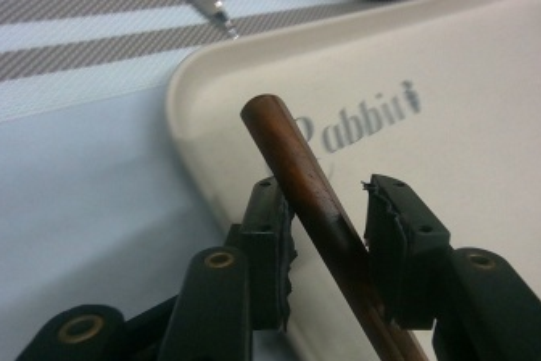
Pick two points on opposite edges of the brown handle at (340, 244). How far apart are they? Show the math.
Physical size ~ 1.0 cm
Edge pixels: (321, 255), (356, 235)
Size in pixels = sqrt((356 - 321)**2 + (255 - 235)**2) = 40 px
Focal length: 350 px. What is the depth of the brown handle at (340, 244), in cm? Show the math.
Depth = focal length * physical size / size in pixels = 350 * 1.0 / 40 = 8.8 cm
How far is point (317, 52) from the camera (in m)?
0.169
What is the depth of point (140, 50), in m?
0.137
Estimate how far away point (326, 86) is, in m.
0.163
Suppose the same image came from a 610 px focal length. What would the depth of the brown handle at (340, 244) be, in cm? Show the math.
Depth = focal length * physical size / size in pixels = 610 * 1.0 / 40 = 15.2 cm
